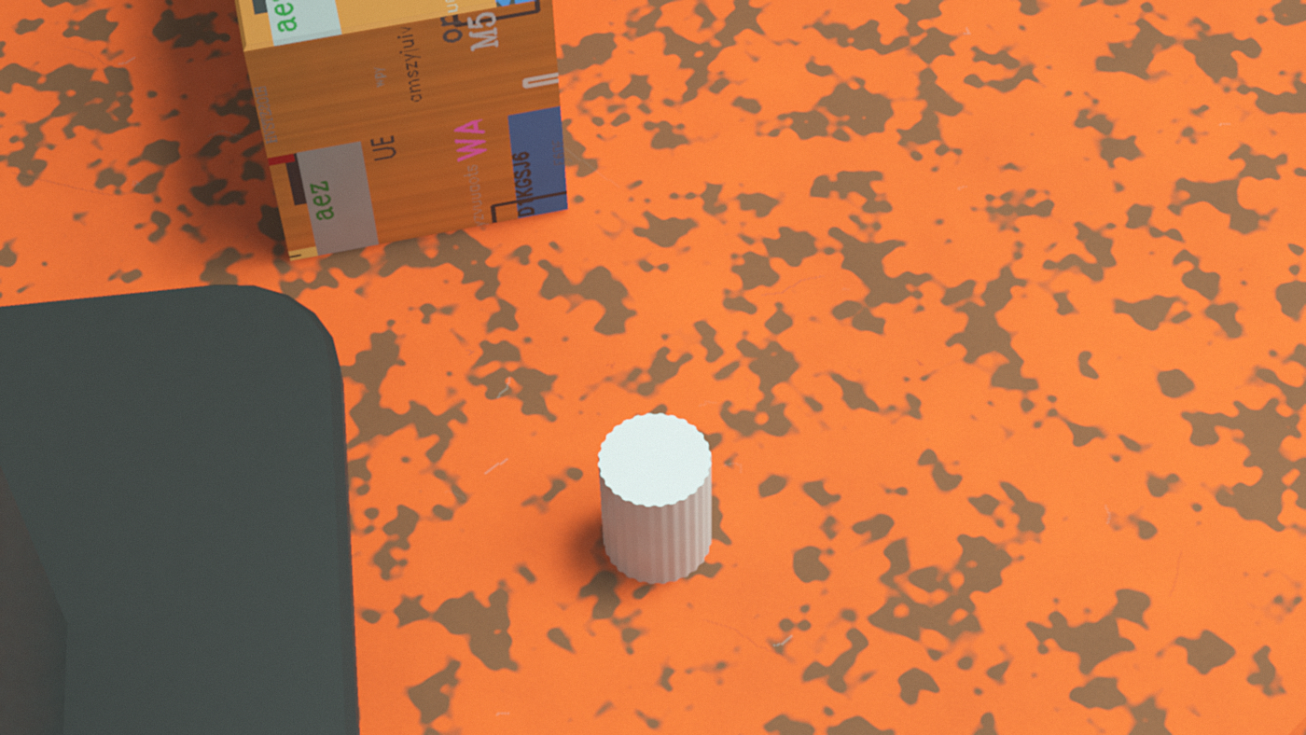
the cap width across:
2 cm.
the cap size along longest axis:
3 cm.
